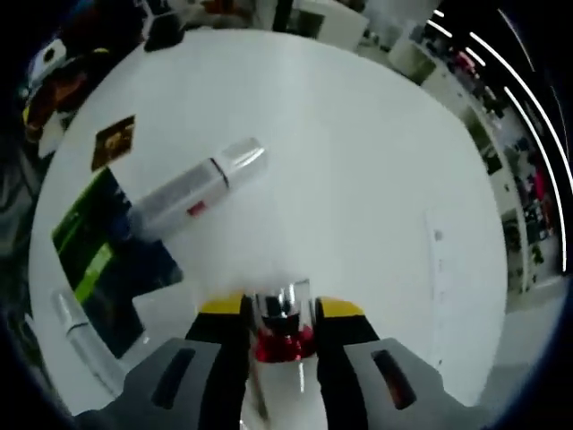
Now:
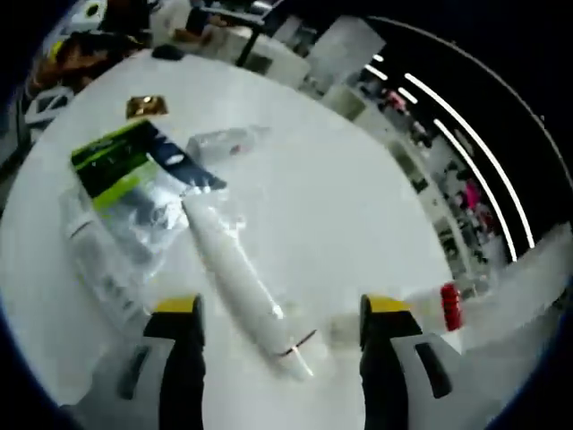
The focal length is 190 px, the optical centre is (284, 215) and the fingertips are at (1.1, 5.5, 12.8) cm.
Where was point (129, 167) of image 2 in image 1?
[90, 252]
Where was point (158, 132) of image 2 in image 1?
[117, 185]
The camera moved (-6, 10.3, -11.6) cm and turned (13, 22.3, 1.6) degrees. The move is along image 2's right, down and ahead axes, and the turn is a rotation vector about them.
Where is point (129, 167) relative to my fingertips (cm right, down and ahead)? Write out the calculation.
In image 1: (90, 252)
Lens distortion: too large to triangulate
Depth by eye ≈ 13.6 cm
Right of the camera ≈ -15.3 cm
Down from the camera ≈ -4.7 cm
From the fingertips = (right, down, depth) − fingertips = (-15.3, -4.7, 13.6) − (1.1, 5.5, 12.8) = (-16.4, -10.2, 0.8) cm
Between the fingers? no
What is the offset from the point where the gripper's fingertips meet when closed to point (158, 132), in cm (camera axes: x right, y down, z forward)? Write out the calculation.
In image 1: (117, 185)
Lens distortion: too large to triangulate
Depth by eye ≈ 18.2 cm
Right of the camera ≈ -15.9 cm
Down from the camera ≈ -10.5 cm
From the fingertips = (right, down, depth) − fingertips = (-15.9, -10.5, 18.2) − (1.1, 5.5, 12.8) = (-17.0, -16.0, 5.4) cm
Between the fingers? no
